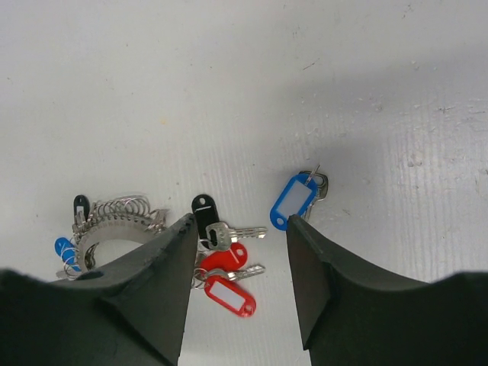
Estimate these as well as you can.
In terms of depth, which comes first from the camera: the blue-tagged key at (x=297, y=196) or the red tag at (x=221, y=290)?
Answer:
The blue-tagged key
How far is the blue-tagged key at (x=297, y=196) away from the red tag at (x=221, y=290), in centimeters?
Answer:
About 10.9 cm
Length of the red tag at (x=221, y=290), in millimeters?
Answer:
About 49 mm
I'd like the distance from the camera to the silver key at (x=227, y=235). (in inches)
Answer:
About 9.9 in
